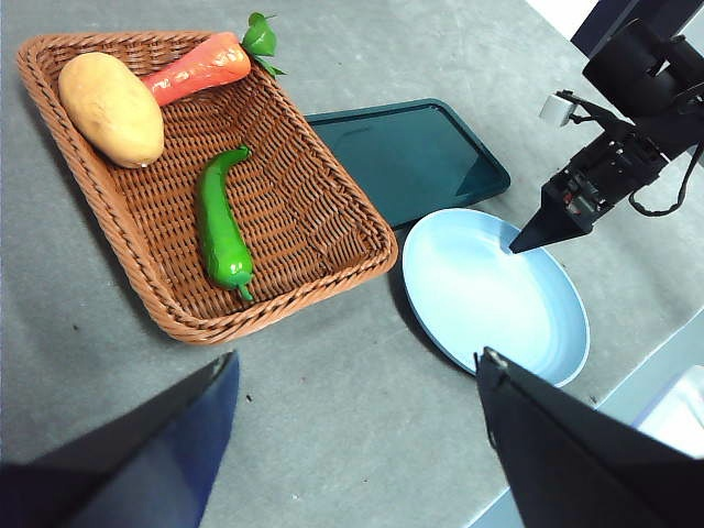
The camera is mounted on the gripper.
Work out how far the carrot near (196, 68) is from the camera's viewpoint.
435 millimetres
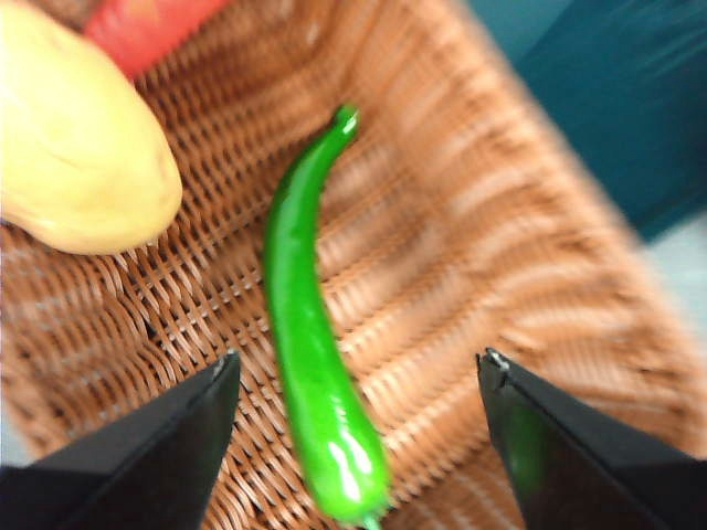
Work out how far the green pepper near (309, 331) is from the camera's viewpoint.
190 millimetres
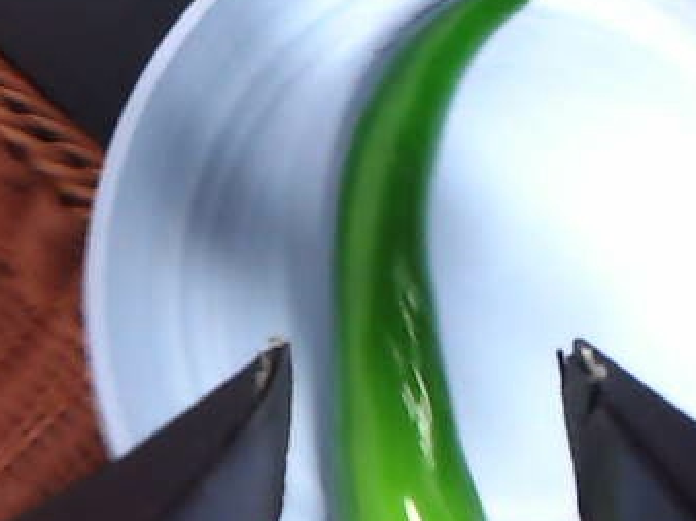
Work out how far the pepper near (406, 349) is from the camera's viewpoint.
214 millimetres
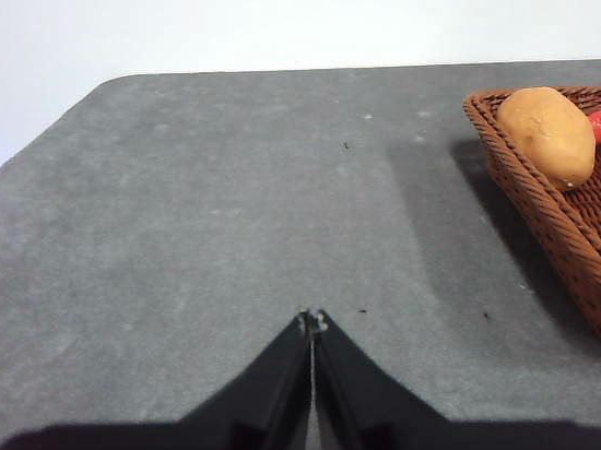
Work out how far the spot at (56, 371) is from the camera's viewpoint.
273 millimetres
